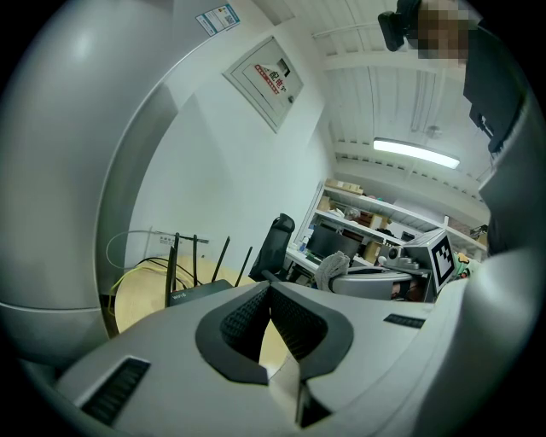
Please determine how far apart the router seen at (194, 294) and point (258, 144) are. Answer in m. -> 0.815 m
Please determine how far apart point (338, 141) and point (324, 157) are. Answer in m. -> 0.777 m
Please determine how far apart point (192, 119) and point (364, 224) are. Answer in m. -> 2.841 m
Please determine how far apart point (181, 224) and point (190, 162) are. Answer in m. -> 0.299 m
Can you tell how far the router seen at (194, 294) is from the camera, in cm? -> 32.7 cm
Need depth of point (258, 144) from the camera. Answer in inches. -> 29.1 in
